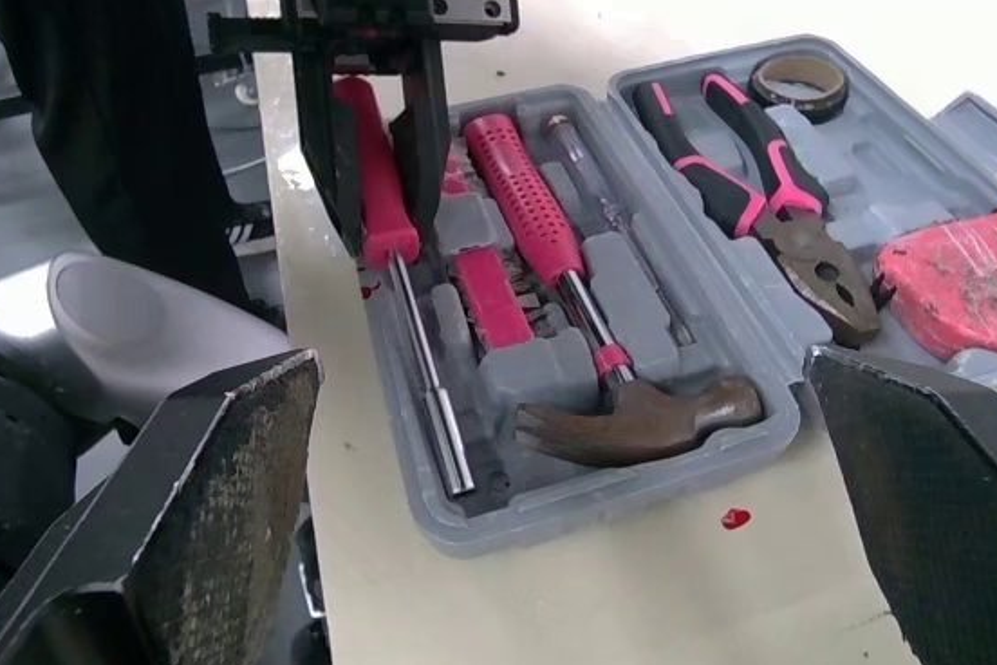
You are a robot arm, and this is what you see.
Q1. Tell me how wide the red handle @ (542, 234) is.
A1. Approximately 2.1 cm

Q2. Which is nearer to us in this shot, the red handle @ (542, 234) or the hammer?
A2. The hammer

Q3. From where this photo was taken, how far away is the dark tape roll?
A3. Approximately 32.7 cm

